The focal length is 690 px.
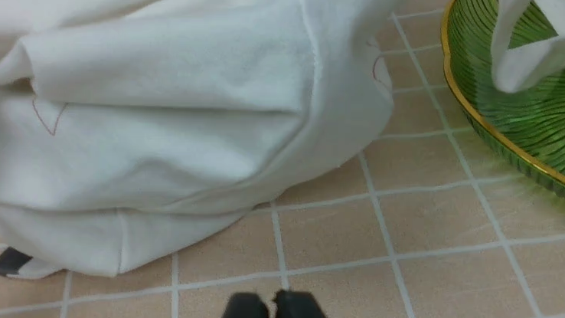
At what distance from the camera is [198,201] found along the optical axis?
10.16 inches

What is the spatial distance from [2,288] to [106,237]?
0.069m

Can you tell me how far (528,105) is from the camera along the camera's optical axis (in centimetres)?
36.1

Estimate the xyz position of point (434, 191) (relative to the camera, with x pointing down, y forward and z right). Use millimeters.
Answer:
(16, 329, 72)

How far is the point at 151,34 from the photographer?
0.201 m

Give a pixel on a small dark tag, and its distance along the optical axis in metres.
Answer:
[9, 261], 0.304 metres

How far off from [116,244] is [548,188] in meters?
0.183

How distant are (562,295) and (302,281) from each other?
0.340 ft

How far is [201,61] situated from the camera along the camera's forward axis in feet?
0.669

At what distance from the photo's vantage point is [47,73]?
0.203 meters

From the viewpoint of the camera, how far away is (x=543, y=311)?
0.905ft

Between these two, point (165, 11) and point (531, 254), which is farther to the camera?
point (531, 254)

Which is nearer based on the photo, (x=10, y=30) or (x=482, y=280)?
(x=10, y=30)

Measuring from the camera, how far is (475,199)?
32.4 centimetres

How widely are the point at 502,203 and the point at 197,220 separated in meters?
0.141

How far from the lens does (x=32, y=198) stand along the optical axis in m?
0.241

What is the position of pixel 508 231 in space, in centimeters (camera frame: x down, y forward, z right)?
(3.2, 30.8, 9.9)
